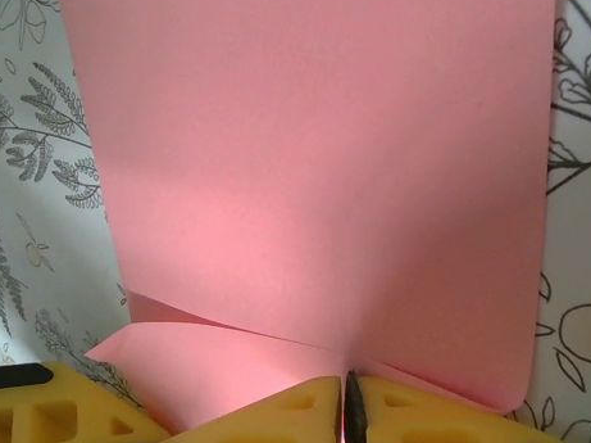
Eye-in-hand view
* **TCP correction for the paper located at (316, 130) (inches):** 0 to the left and 2 up
* **the paper located at (316, 130) camera range (inches):** 3
